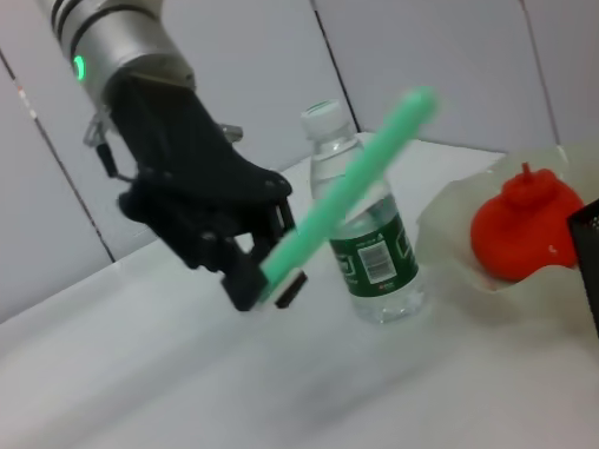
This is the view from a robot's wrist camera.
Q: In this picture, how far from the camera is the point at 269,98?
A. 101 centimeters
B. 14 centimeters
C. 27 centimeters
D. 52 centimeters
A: A. 101 centimeters
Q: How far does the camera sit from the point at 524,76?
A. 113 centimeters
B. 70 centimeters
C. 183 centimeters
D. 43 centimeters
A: B. 70 centimeters
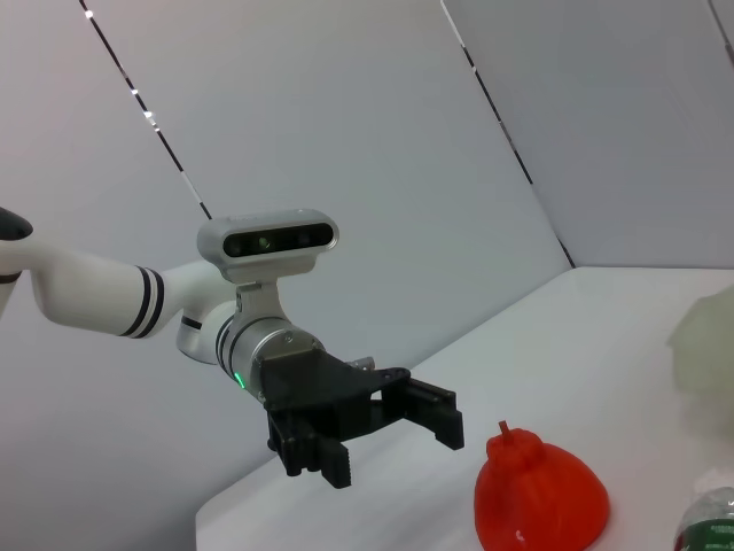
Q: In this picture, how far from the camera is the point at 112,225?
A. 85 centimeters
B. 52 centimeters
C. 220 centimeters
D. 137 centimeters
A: A. 85 centimeters
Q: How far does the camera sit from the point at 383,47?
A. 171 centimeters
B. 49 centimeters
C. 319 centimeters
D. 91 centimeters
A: D. 91 centimeters
